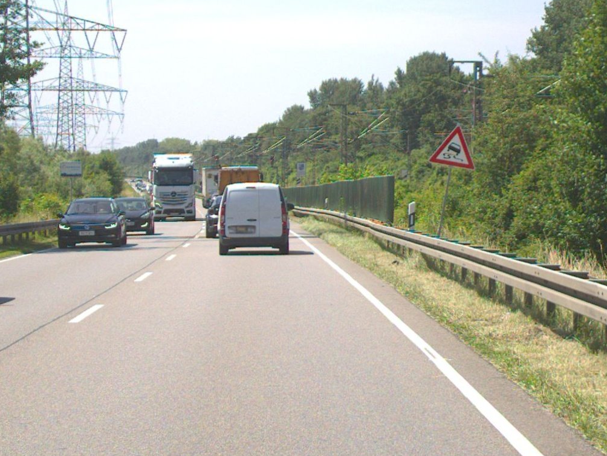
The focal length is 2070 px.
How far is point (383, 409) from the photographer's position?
557 inches

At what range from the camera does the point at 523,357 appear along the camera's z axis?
57.3ft

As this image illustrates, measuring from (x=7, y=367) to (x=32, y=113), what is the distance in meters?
44.3

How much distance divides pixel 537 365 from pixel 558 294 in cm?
271

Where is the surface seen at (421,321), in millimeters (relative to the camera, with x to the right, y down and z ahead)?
(1315, 1040, 23164)

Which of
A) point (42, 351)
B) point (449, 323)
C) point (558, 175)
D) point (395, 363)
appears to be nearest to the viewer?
point (395, 363)

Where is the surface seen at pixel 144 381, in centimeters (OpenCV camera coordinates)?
(-125, 120, 1635)

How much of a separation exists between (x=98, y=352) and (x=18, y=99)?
140 feet

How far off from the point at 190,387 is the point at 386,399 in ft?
5.77

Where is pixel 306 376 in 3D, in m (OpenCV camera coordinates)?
(0.02, 1.18, 16.52)

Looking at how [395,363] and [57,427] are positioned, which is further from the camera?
[395,363]

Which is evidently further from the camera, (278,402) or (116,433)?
(278,402)

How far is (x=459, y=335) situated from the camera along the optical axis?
20946 mm

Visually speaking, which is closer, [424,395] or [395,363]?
[424,395]

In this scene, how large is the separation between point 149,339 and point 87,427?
7739 mm

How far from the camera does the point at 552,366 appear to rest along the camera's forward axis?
56.2 feet

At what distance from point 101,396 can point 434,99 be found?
22205mm

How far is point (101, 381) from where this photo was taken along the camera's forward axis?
16.3 metres

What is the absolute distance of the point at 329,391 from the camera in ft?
50.9

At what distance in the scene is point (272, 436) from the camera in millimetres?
12570

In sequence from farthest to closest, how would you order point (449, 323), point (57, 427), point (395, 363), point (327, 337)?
point (449, 323) → point (327, 337) → point (395, 363) → point (57, 427)

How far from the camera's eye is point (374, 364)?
57.7 feet

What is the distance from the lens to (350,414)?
13.9m
